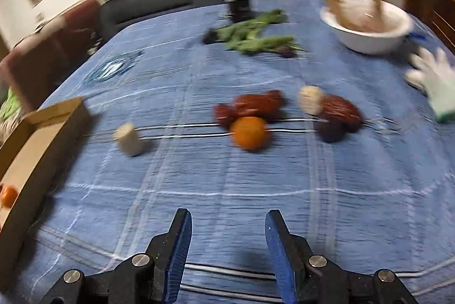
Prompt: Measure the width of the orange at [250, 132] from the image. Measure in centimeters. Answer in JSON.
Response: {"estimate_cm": 3.3}

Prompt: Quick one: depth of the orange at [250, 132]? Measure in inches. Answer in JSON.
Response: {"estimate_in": 8.1}

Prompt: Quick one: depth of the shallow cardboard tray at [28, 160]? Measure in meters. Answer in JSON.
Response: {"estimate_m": 0.299}

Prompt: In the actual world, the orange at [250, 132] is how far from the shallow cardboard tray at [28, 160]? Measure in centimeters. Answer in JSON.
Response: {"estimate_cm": 37.2}

